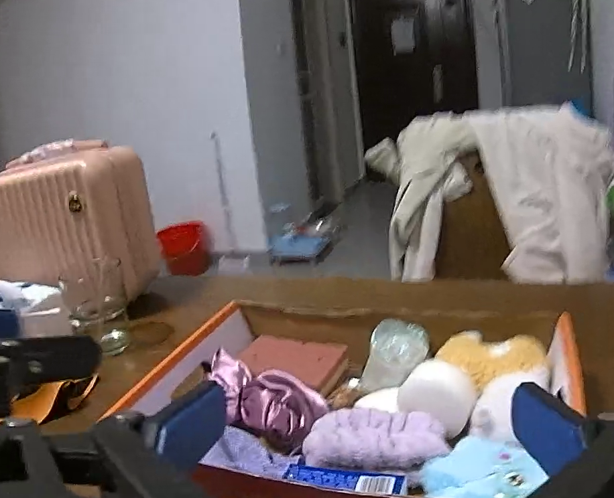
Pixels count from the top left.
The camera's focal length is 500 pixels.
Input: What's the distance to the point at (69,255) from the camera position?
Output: 0.655 meters
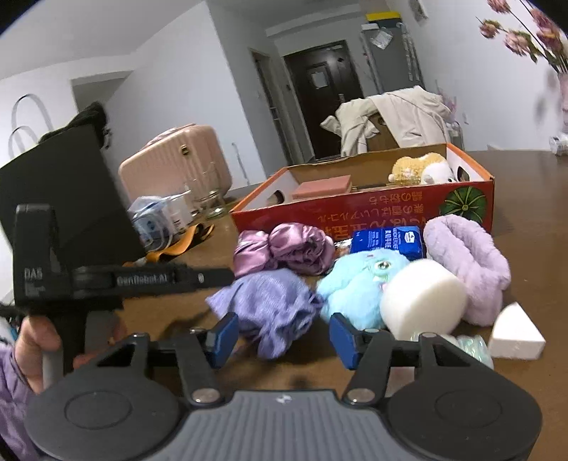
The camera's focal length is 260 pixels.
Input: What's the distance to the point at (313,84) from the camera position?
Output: 3.963 meters
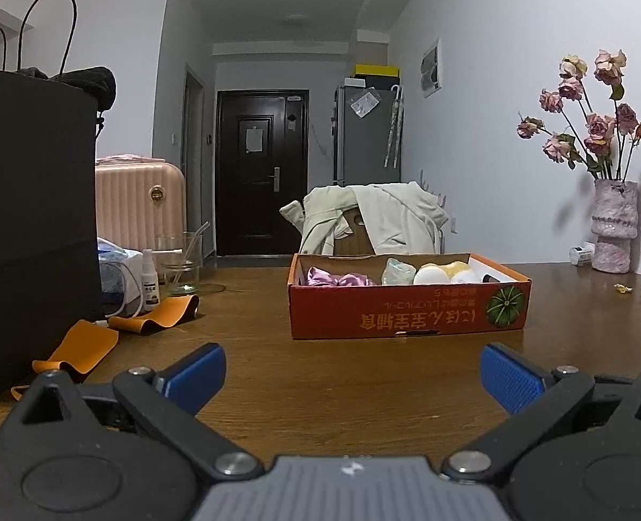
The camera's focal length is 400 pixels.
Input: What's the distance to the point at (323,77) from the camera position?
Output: 4.748 meters
